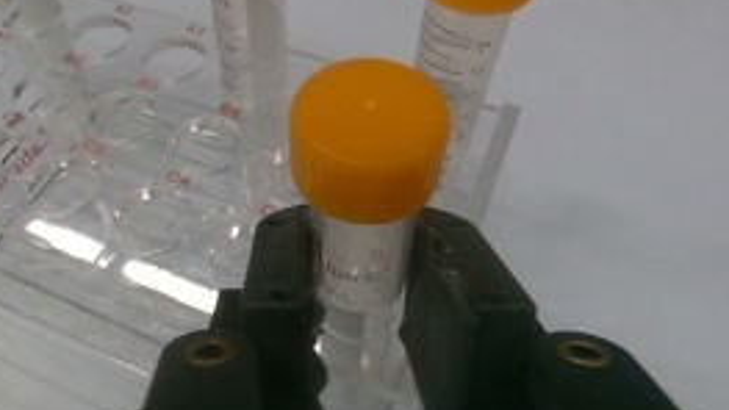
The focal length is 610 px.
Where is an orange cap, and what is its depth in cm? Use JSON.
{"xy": [370, 109], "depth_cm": 6.4}
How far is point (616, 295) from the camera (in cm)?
19.5
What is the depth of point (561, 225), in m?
0.211
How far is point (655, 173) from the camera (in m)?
0.224
